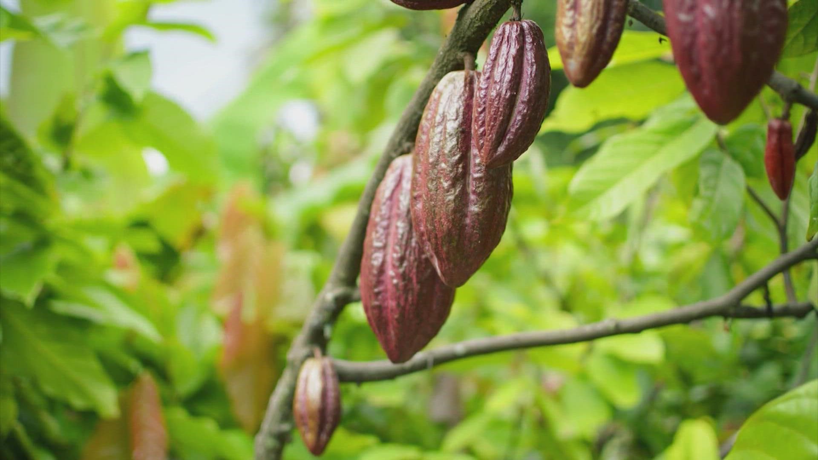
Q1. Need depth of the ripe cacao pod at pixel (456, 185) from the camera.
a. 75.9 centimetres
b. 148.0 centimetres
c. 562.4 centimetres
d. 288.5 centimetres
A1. a

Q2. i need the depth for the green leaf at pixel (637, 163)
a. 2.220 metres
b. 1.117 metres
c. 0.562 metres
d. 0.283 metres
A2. b

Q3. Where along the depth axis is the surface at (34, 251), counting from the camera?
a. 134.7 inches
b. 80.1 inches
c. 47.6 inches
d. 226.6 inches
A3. c

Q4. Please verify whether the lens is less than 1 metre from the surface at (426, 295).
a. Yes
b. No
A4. a

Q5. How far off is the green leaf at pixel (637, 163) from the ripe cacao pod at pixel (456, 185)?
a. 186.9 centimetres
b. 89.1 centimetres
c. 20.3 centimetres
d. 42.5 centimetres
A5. d

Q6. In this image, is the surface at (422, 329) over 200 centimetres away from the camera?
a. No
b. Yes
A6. a

